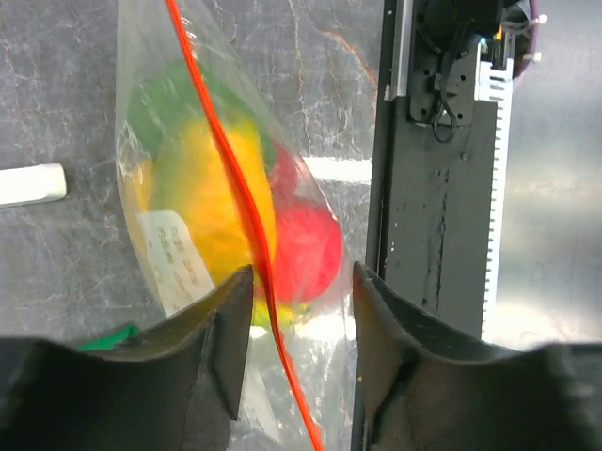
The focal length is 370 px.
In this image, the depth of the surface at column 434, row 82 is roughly 36.8 centimetres.
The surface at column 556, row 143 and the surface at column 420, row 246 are 19.5 centimetres apart.
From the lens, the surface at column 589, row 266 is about 41.3 centimetres away.
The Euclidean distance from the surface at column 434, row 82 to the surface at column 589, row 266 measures 27.4 centimetres.
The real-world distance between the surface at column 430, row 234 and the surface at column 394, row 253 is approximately 4.3 centimetres.
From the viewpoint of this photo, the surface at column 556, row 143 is 40.4 centimetres away.
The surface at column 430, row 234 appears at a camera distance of 38.4 centimetres.
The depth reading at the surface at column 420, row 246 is 38.4 centimetres.
